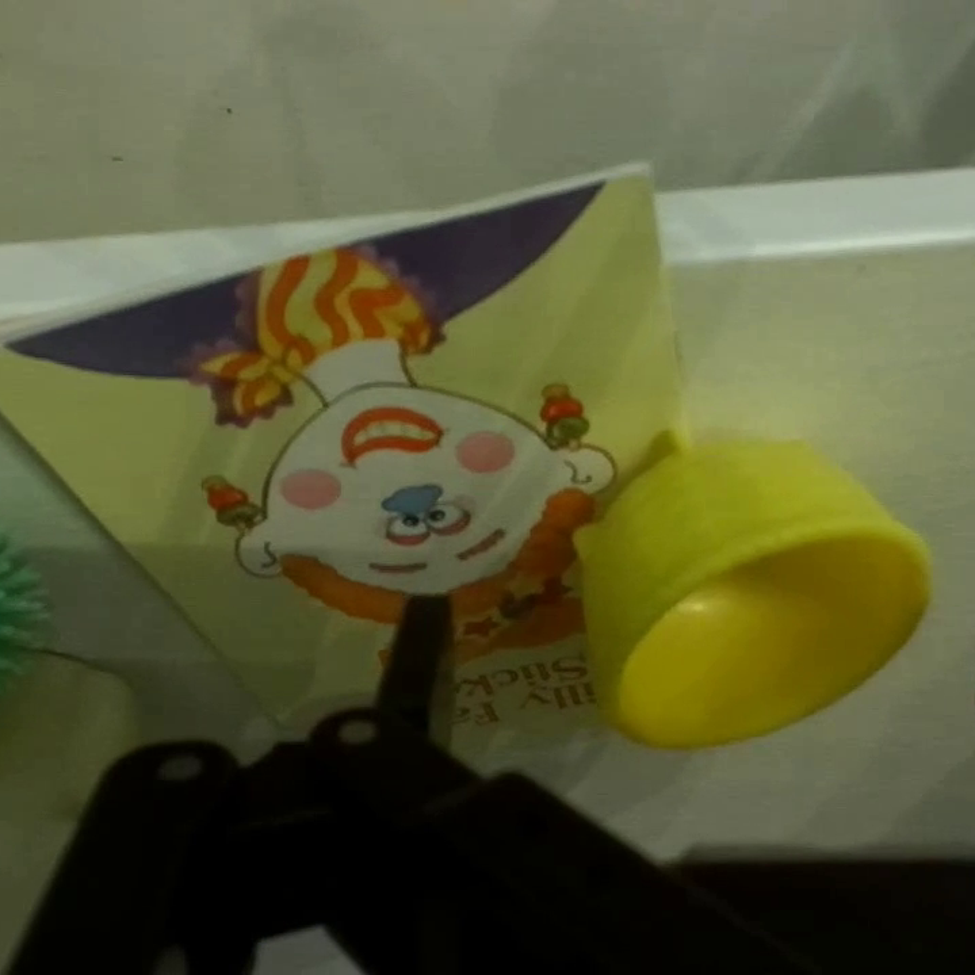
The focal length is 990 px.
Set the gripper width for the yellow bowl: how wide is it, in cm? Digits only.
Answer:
5.6
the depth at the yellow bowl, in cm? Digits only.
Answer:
14.7
